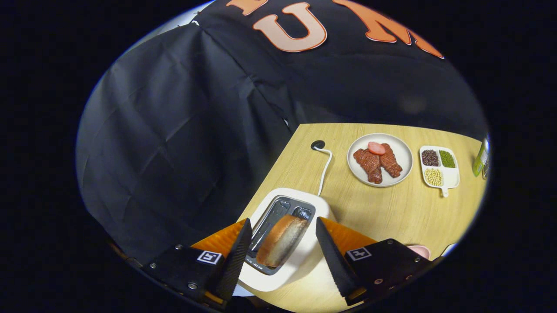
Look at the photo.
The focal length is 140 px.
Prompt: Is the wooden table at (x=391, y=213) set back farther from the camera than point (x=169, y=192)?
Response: No.

